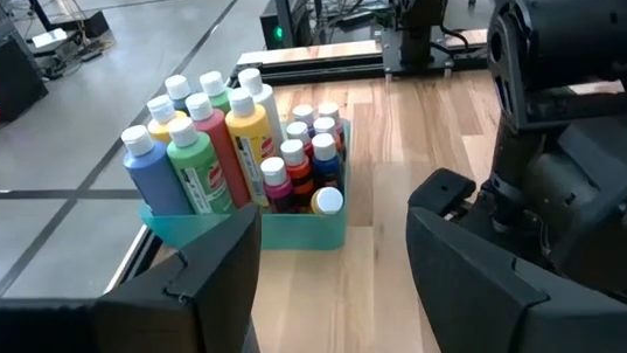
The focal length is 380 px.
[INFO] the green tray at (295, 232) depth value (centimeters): 42.9
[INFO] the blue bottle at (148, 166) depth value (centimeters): 40.6
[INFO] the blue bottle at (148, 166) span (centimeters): 11.0
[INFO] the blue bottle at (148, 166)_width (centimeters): 4.4
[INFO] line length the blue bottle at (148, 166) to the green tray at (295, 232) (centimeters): 17.6
